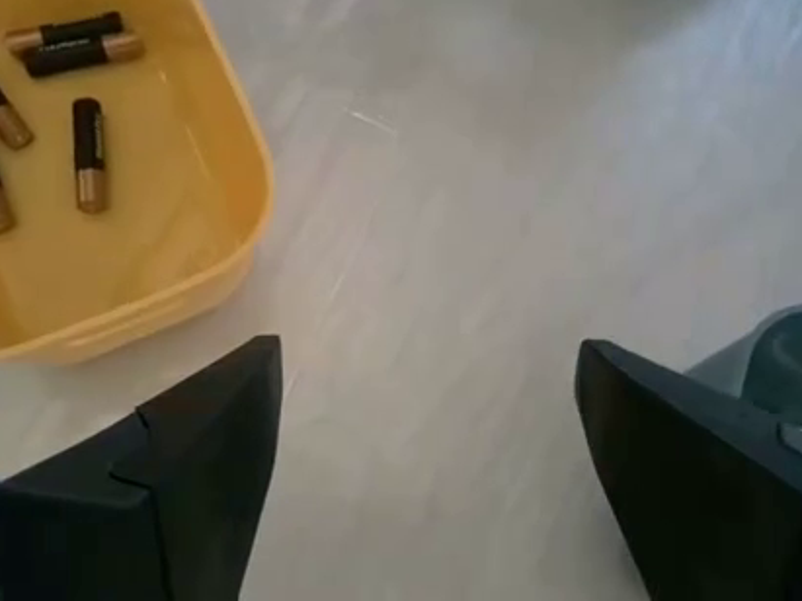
At what distance from the camera does the yellow oblong plastic tray at 182,116 appear? Use inches. Return JSON. -> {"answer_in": 9.5}
Estimate the sideways and vertical offset of the yellow oblong plastic tray at 182,116 from the gripper's line of sight. Use inches. Return JSON. Positive means left and up. -> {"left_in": 3.0, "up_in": 0.9}
